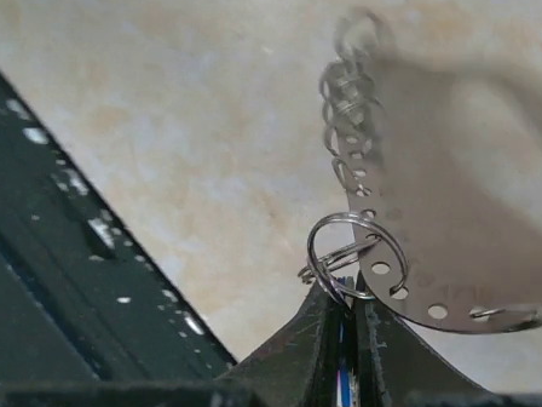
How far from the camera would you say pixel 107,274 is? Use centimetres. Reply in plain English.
Approximately 28.6 centimetres.
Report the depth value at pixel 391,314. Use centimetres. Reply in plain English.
About 10.6 centimetres from the camera.
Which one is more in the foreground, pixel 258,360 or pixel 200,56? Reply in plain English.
Going with pixel 258,360.
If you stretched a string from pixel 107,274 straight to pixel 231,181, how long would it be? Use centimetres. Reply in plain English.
Somewhere around 8.5 centimetres.
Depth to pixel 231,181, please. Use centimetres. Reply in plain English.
Looks like 25.6 centimetres.
